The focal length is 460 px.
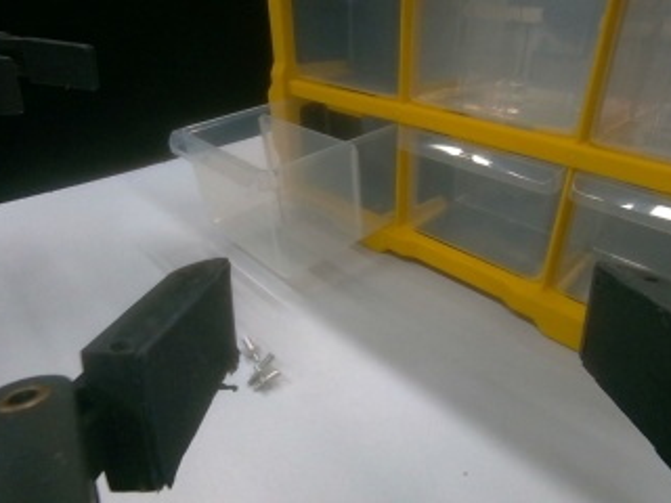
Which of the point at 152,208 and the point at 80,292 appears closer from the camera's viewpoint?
the point at 80,292

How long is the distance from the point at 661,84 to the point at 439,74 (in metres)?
0.127

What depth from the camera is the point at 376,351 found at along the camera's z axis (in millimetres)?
278

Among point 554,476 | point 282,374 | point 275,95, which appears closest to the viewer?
point 554,476

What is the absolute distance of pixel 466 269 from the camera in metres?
0.311

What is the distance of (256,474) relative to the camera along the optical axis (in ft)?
0.707

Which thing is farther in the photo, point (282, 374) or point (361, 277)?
point (361, 277)

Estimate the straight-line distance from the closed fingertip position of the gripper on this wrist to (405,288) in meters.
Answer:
0.221

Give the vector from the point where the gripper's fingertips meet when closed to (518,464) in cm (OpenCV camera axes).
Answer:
(7.0, 9.4, 9.8)

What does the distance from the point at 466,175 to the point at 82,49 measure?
0.242 meters

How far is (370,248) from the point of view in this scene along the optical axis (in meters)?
0.375

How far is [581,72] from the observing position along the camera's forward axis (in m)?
0.221

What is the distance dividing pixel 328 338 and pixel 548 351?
13.6 cm

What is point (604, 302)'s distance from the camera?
8.5cm

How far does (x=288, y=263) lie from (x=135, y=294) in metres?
0.124

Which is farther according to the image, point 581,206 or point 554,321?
point 554,321

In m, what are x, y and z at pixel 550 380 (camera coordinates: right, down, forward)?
(0.122, 0.073, 0.250)

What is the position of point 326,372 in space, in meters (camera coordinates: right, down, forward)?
(-0.005, 0.070, 0.267)

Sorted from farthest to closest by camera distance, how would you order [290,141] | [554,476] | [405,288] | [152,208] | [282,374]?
[152,208] → [290,141] → [405,288] → [282,374] → [554,476]

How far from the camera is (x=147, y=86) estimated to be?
0.532 metres

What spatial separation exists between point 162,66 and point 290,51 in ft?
0.754

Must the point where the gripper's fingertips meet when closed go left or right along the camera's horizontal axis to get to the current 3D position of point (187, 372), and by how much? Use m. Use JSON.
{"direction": "left", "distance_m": 0.041}

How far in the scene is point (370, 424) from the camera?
0.769ft

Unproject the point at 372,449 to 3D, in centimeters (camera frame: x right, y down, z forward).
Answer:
(1.8, 9.7, 22.2)

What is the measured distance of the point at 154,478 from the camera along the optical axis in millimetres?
68

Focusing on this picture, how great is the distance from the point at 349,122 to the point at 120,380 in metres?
0.329

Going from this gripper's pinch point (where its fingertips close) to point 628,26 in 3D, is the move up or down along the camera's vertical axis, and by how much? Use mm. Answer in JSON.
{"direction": "up", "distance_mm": 110}
